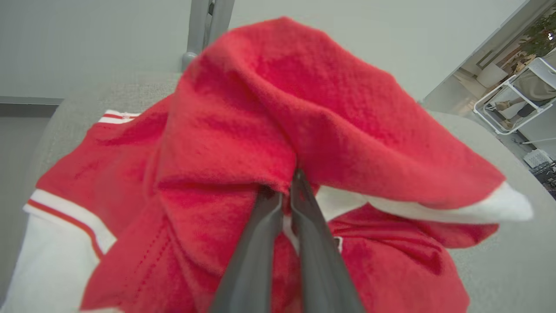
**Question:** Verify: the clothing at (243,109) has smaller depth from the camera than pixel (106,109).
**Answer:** Yes

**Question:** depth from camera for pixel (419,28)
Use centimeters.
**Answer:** 64.4

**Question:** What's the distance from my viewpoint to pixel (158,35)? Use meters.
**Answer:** 0.443

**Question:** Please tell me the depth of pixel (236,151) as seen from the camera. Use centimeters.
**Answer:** 9.2

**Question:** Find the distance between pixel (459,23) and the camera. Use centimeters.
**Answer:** 67.7

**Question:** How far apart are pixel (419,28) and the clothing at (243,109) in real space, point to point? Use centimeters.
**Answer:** 80.7

